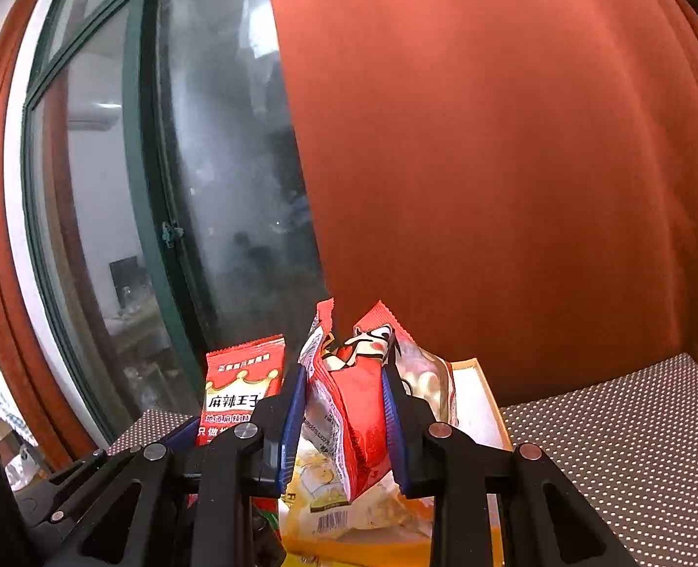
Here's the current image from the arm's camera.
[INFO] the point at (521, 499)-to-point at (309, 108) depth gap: 243 mm.
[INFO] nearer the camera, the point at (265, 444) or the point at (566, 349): The point at (265, 444).
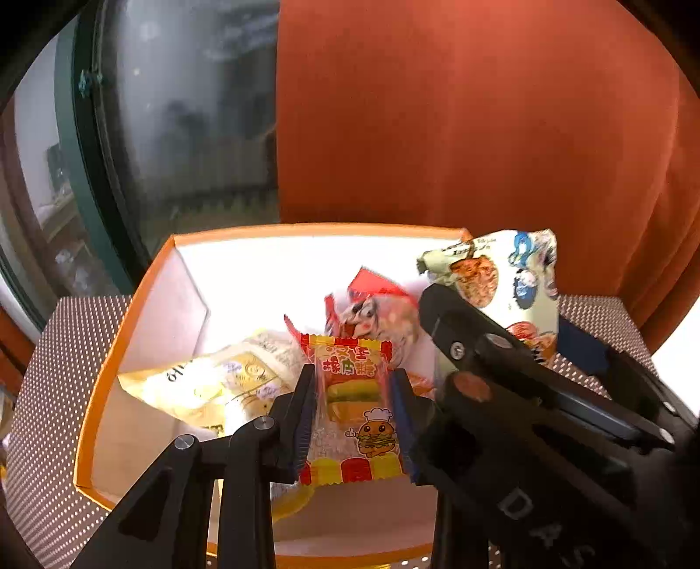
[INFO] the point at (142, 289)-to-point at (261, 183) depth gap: 161 mm.
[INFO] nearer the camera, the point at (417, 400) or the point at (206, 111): The point at (417, 400).
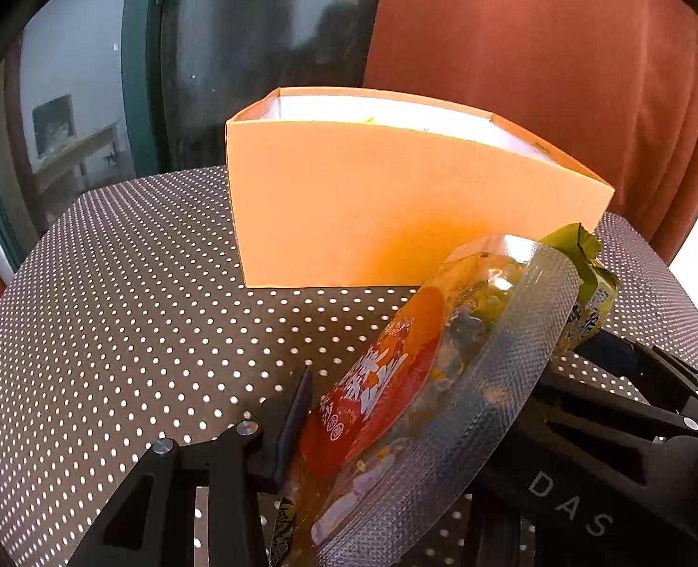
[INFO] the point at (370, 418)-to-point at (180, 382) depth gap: 69 mm.
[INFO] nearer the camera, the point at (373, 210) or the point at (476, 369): The point at (476, 369).
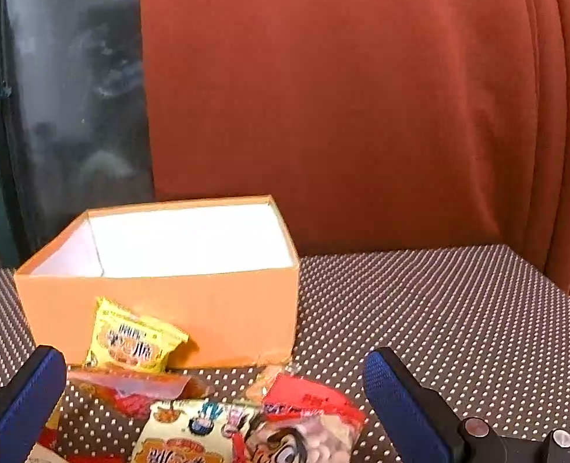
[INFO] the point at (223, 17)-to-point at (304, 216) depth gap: 128 mm.
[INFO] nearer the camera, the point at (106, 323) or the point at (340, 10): The point at (106, 323).
